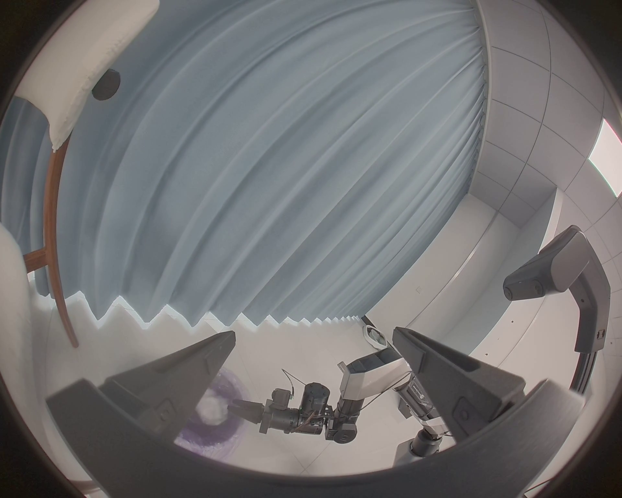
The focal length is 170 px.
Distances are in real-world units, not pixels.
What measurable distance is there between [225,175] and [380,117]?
1.992 ft

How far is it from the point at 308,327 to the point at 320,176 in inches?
47.52

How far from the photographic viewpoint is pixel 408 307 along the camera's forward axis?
7.279 feet

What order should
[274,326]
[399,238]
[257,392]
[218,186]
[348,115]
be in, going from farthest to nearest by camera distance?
[399,238] → [274,326] → [257,392] → [348,115] → [218,186]

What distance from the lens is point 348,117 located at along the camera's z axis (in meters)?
0.43

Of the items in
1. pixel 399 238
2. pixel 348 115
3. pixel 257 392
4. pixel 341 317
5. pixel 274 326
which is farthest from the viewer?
pixel 341 317

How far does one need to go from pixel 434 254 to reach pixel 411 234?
1.18m

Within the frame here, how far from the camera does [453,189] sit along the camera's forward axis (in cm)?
141.1

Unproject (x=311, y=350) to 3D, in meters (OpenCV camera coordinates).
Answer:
(0.002, 0.729, 1.110)

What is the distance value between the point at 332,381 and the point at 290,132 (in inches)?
53.53

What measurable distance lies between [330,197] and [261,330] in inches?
34.11

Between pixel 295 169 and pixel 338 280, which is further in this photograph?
pixel 338 280

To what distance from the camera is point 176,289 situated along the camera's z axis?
0.54 metres

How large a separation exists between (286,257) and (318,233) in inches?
7.94

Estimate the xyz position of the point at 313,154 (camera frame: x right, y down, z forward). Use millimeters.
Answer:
(7, -281, 457)

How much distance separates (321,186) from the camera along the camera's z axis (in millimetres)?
590

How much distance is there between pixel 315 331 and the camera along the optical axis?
138.1 centimetres

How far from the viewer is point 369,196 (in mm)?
737

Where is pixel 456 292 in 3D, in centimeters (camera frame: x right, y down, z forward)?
(208.0, 60.9, 188.3)

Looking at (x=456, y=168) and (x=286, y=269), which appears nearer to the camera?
(x=286, y=269)

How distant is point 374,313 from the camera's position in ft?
8.11

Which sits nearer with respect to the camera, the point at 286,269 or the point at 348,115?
the point at 348,115

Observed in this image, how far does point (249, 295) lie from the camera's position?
68.8 centimetres
